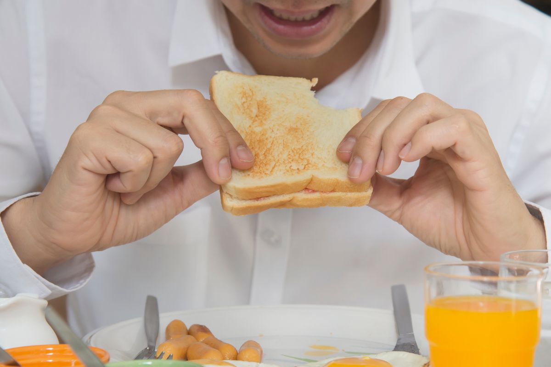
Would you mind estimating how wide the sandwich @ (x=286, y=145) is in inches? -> 5
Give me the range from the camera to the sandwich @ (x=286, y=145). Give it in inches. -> 27
